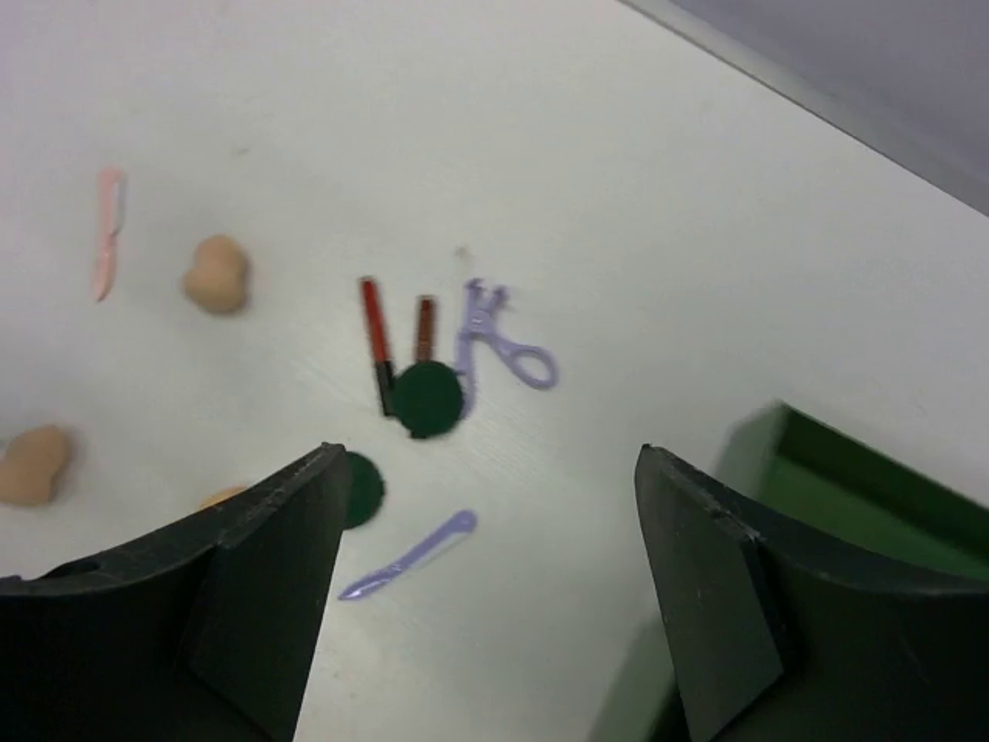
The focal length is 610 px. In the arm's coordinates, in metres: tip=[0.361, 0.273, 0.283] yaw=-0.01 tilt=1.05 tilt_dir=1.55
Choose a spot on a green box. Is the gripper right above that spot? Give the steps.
Green box: pixel (842, 472)
Where the gripper would land: (485, 477)
Offset right in the picture: about 0.156 m
Offset up in the picture: about -0.001 m
Picture right, in the arm's axes = (cos(yaw), sin(yaw)) = (cos(-0.01), sin(-0.01)) = (1.000, -0.010)
Picture up, in the arm's axes = (-sin(yaw), cos(yaw)) = (0.010, 1.000)
Move = offset right * picture right + offset up * picture up = 0.156 * (1.000, -0.010) + (-0.001) * (0.010, 1.000) = (0.156, -0.003) m
Goal = tip + move = (0.361, 0.273) + (0.156, -0.003) = (0.517, 0.270) m
Length of the move = sqrt(0.156^2 + (-0.003)^2) = 0.156 m
Lined up (within 0.02 m)? 0.156 >= 0.02, so no
